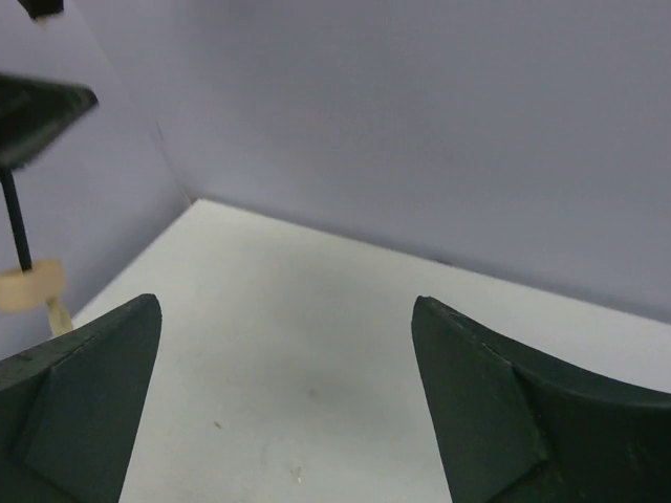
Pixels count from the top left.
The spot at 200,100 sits 72.3 cm from the camera.
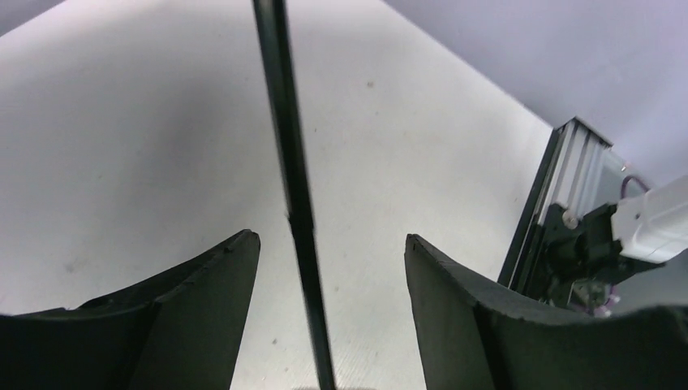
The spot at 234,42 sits 51.6 cm from the camera.
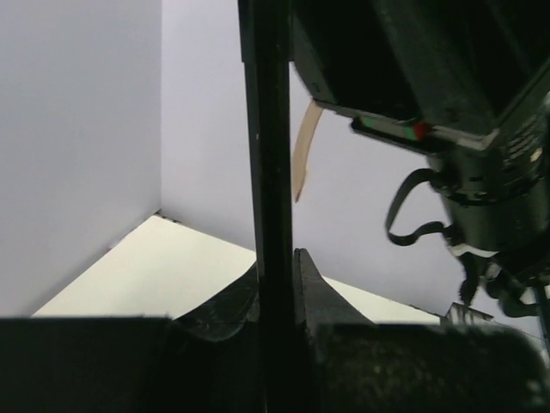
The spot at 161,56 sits 78.6 cm from the camera.
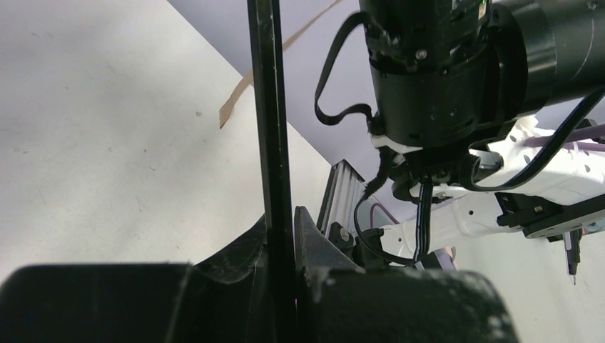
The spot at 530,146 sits 25.4 cm from the camera.
